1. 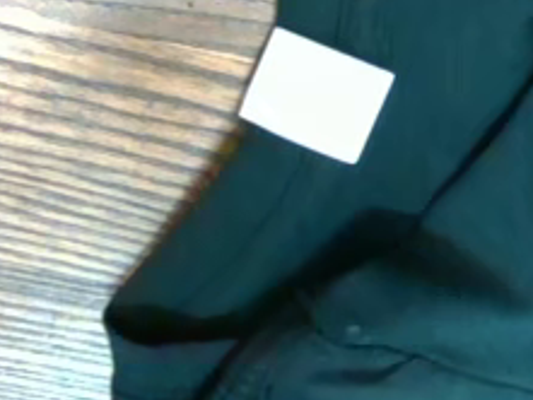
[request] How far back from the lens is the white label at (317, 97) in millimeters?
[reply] ~218 mm.
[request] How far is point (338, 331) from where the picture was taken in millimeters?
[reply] ~228 mm.
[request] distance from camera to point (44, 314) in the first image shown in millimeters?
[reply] ~250 mm.
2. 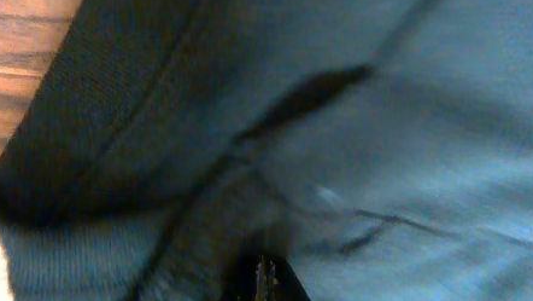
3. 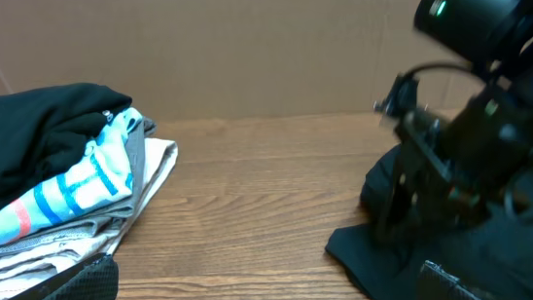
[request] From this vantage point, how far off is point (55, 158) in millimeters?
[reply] ~323 mm.
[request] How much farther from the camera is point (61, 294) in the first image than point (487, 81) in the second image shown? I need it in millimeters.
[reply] 154 mm.
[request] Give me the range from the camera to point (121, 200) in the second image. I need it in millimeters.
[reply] ~95 mm.
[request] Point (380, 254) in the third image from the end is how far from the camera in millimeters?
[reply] ~230 mm.
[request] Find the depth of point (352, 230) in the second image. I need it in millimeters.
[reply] ~105 mm.
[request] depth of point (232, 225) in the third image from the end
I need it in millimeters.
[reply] ~232 mm.
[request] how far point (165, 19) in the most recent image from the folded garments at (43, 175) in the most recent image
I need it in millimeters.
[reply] ~321 mm.
